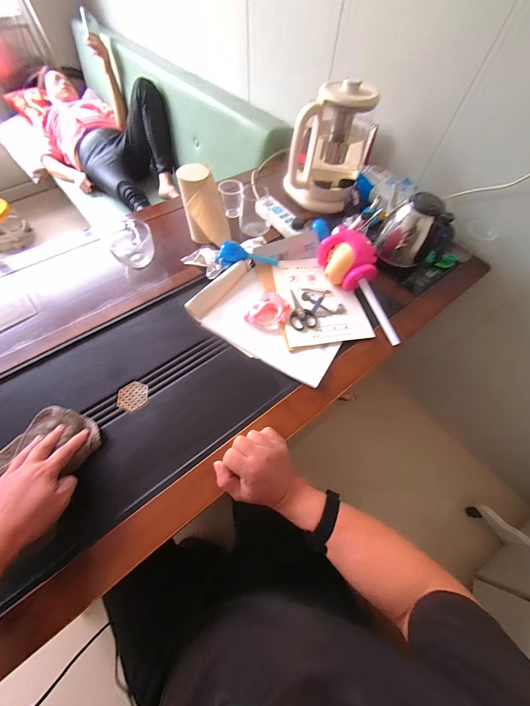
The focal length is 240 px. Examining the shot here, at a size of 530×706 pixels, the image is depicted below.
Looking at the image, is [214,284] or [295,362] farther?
[214,284]

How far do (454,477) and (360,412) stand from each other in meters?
0.516

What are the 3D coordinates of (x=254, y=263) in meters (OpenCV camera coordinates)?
(-0.028, -0.233, 0.629)

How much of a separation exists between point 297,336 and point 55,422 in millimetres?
476

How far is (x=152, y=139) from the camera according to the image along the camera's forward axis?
4.204 ft

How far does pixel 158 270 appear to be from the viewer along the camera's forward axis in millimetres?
634

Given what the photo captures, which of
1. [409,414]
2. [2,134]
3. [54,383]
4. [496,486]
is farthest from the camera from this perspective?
[2,134]

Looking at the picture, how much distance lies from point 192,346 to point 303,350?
0.788 ft

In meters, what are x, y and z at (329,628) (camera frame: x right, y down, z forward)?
(0.075, 0.322, 0.283)

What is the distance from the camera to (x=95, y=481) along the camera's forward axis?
38.7 centimetres

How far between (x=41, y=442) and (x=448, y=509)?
152.3 cm

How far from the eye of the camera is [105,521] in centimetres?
36.6

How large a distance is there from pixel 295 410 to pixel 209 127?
52.31 inches

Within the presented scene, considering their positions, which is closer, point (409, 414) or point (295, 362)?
point (295, 362)

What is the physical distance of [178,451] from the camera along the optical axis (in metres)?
0.425

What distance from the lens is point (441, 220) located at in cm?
53.0

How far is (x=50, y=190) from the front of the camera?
1.796 meters

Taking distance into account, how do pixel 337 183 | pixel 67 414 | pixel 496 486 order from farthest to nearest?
pixel 496 486 → pixel 337 183 → pixel 67 414

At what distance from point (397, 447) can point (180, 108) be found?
2023 millimetres

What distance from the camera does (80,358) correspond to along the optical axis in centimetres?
49.9

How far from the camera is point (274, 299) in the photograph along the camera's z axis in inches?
21.61

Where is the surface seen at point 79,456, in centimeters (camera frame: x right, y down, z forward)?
(-30.1, 16.9, 39.3)

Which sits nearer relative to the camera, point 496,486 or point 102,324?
point 102,324
